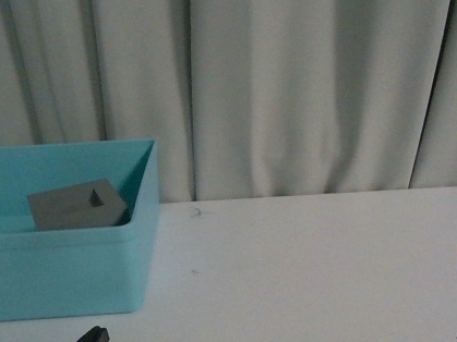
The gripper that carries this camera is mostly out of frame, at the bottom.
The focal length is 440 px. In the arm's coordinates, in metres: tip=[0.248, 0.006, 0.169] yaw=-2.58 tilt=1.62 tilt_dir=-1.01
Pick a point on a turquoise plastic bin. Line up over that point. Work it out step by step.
Turquoise plastic bin: pixel (11, 271)
Going straight down, the gripper lands: below the image
Error right in the image ~ -0.209 m
Error up in the image ~ 0.248 m
Image right, in the arm's axes = (cos(yaw), sin(yaw)) = (cos(-2.58), sin(-2.58)) = (-0.846, -0.533)
Image up, in the arm's axes = (-sin(yaw), cos(yaw)) = (0.533, -0.846)
Move = error right * image right + error up * image up = -0.209 * (-0.846, -0.533) + 0.248 * (0.533, -0.846) = (0.309, -0.098) m
Goal = tip + move = (0.248, 0.006) + (0.309, -0.098) = (0.557, -0.092) m
Distance to move = sqrt(0.309**2 + (-0.098)**2) = 0.324 m
Lined up already (within 0.02 m)? 0.324 >= 0.02, so no
